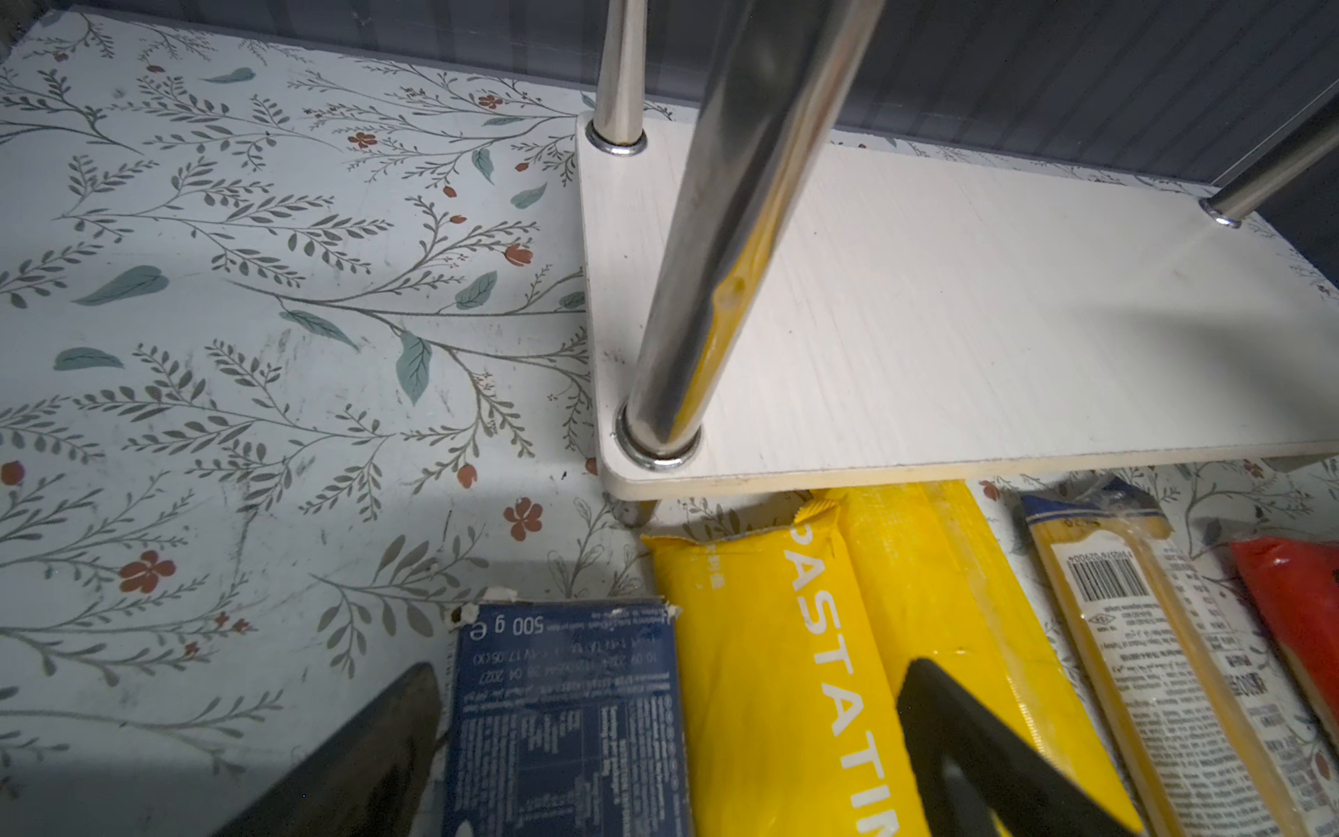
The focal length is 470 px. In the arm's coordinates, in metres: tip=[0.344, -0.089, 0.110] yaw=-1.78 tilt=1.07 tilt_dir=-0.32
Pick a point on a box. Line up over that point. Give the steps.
Box: pixel (564, 724)
Going straight down, the gripper lands at: (629, 706)
Offset right in the picture ≈ -0.019 m
Offset up in the picture ≈ -0.005 m
Picture right, in the arm's axes = (cos(yaw), sin(yaw)) = (cos(-1.78), sin(-1.78)) = (-0.208, -0.978)
Picture up, in the arm's axes = (-sin(yaw), cos(yaw)) = (0.978, -0.208)
Move = offset right · picture right + offset up · picture up = -0.019 · (-0.208, -0.978) + (-0.005) · (0.978, -0.208) = (-0.001, 0.020) m
New position = tip + move = (0.344, -0.089) + (-0.001, 0.020) = (0.343, -0.069) m
Length of the move = √((-0.001)² + 0.020²) = 0.02002 m
Lined up before moving (within 0.02 m)? 0.02002 ≥ 0.02, so no
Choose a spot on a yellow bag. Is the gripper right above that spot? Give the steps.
Yellow bag: pixel (782, 689)
Going straight down, the gripper lands at: (629, 706)
Offset right in the picture ≈ 0.055 m
Offset up in the picture ≈ 0.006 m
Picture right, in the arm's axes = (cos(yaw), sin(yaw)) = (cos(-1.78), sin(-1.78)) = (-0.208, -0.978)
Picture up, in the arm's axes = (-sin(yaw), cos(yaw)) = (0.978, -0.208)
Move = offset right · picture right + offset up · picture up = 0.055 · (-0.208, -0.978) + 0.006 · (0.978, -0.208) = (-0.006, -0.055) m
New position = tip + move = (0.344, -0.089) + (-0.006, -0.055) = (0.338, -0.144) m
Length of the move = √((-0.006)² + (-0.055)²) = 0.055 m
Lined up (within 0.02 m)? 0.055 ≥ 0.02, so no
